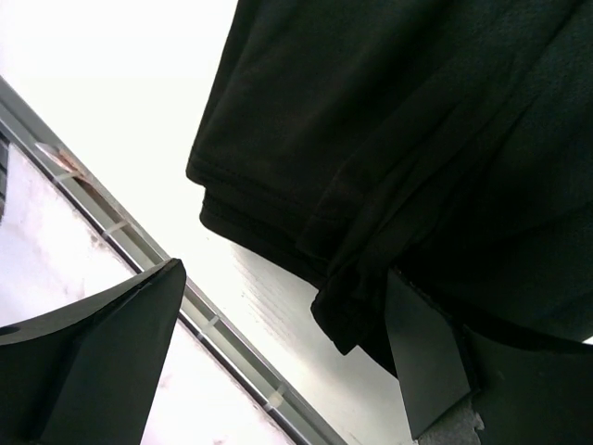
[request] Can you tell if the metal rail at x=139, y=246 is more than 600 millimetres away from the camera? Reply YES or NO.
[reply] NO.
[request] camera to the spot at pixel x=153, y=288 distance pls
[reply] 118 millimetres.
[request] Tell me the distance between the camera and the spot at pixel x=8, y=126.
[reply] 249 millimetres.
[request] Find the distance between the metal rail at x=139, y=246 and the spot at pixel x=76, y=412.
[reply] 174 millimetres.
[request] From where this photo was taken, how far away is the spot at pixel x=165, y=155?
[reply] 198 millimetres.
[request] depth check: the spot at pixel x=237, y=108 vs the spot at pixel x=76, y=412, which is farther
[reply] The spot at pixel x=237, y=108.
